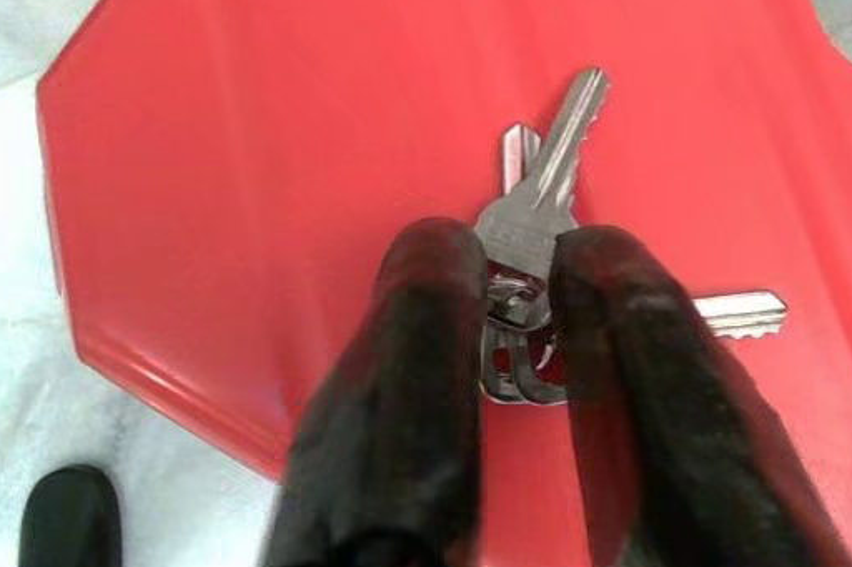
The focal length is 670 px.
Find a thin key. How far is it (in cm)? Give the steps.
Pixel: (518, 228)
Endpoints: (503, 265), (605, 74)
Size in the image = √((605 − 503)² + (265 − 74)²) = 217 px
Physical size ≈ 3.9 cm
Distance from the camera = focal length × physical size ÷ size in the image = 670 × 3.9 ÷ 217 = 12.0 cm
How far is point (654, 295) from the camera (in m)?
0.078
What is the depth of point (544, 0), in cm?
12.6
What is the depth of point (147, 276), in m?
0.113
